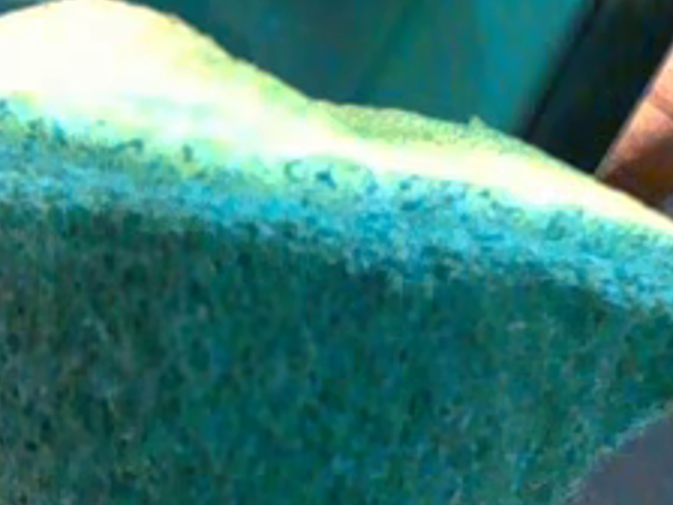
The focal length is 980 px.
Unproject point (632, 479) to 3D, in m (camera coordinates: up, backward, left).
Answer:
(-0.065, -0.286, -0.084)

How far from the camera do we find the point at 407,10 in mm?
245

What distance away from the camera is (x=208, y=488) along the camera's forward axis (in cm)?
6.0

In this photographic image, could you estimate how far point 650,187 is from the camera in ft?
0.89

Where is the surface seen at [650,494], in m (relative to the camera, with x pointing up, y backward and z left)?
(-0.070, -0.288, -0.089)

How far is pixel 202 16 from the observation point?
0.23 metres

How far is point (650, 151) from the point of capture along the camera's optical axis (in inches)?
10.61

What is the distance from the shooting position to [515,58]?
253 mm

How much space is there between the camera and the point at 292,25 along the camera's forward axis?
0.24 meters

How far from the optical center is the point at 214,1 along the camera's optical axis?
0.771 feet

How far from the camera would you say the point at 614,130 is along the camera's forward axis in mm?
225
